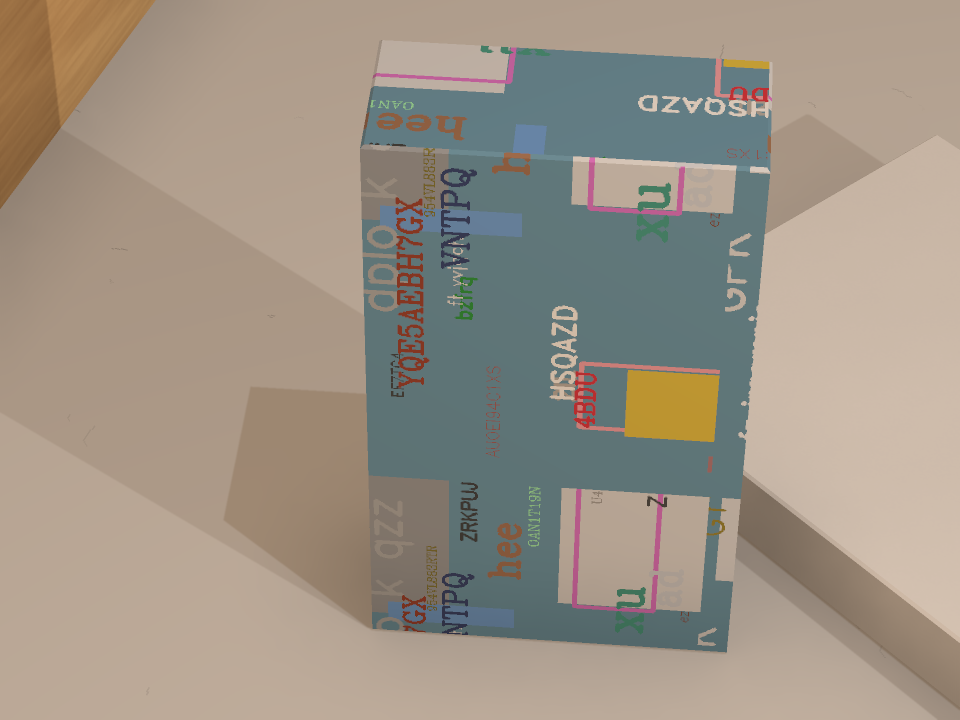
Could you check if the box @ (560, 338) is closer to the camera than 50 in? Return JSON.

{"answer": true}

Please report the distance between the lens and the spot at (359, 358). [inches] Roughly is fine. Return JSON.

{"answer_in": 35}

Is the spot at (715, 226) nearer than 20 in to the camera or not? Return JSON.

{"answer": false}

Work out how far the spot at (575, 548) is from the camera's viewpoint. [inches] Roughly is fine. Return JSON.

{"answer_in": 30}

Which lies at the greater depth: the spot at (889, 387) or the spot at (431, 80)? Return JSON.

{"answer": "spot at (889, 387)"}

